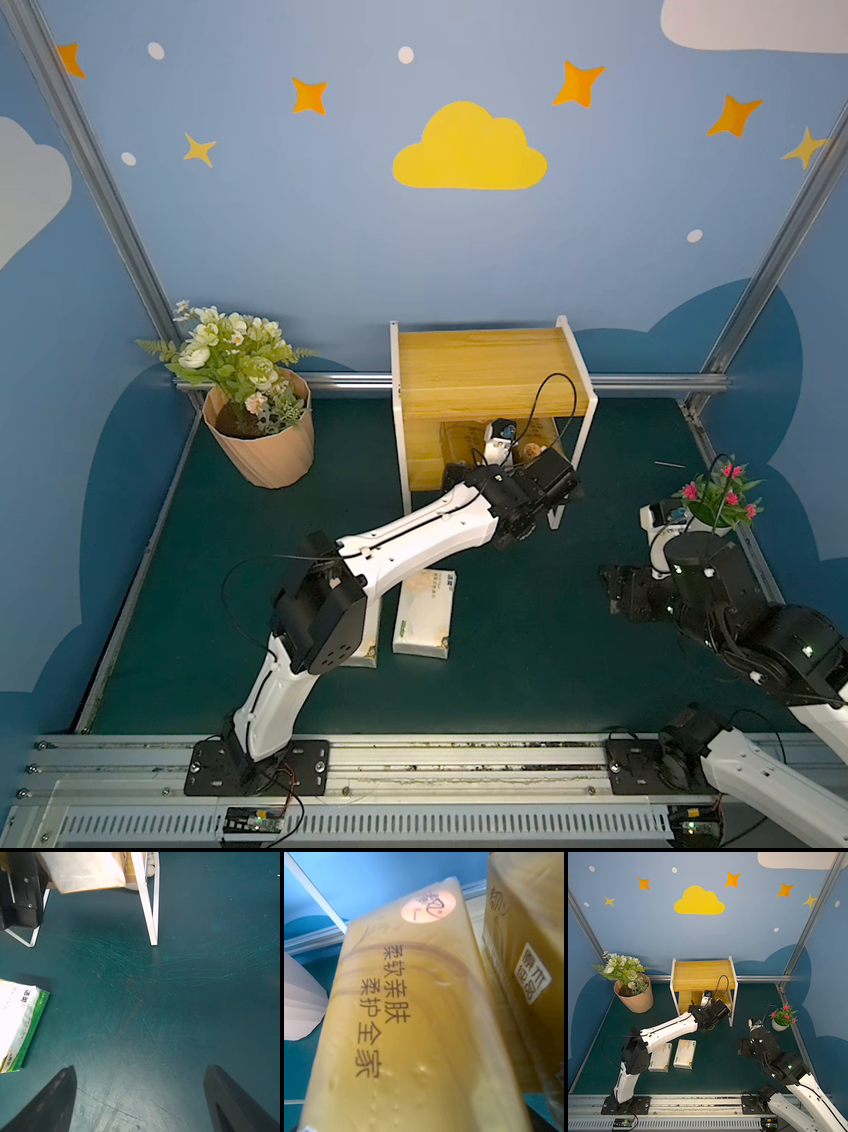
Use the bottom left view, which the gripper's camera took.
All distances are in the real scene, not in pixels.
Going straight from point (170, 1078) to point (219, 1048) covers 0.093 meters.
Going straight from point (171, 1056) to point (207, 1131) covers 0.104 meters.
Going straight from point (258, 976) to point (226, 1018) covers 0.095 meters.
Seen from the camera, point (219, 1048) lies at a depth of 0.299 meters.
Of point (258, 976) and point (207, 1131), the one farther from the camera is point (258, 976).
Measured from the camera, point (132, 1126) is 0.284 meters away.
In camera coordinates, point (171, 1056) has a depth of 0.304 meters.
